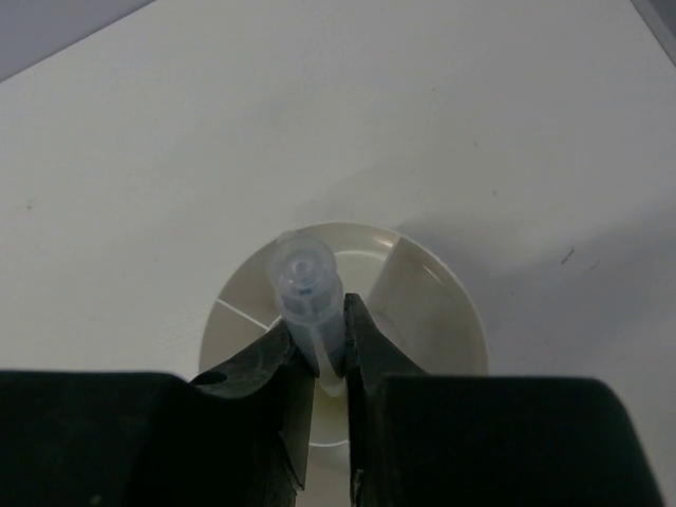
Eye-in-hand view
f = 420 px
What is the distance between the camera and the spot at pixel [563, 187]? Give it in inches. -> Estimated at 11.3 inches.
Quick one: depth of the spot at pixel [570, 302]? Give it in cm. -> 27.2 centimetres, roughly.
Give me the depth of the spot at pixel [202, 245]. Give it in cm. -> Its depth is about 33.4 centimetres.
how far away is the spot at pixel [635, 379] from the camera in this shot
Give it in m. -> Roughly 0.257 metres.
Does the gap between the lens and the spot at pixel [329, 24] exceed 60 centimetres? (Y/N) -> N
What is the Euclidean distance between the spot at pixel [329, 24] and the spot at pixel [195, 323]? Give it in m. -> The distance is about 0.270 metres.
